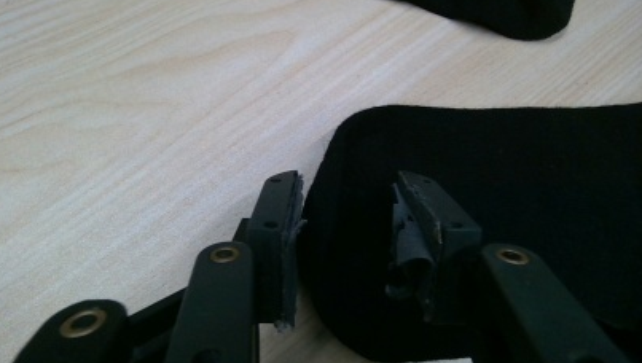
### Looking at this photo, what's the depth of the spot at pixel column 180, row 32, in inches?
5.5

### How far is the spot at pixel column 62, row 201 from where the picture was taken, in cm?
11.1

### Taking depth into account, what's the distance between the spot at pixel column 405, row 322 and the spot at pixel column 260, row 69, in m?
0.104

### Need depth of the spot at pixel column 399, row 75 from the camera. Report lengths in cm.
14.0

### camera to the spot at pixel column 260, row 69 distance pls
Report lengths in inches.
5.4

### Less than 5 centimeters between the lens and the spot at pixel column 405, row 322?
no

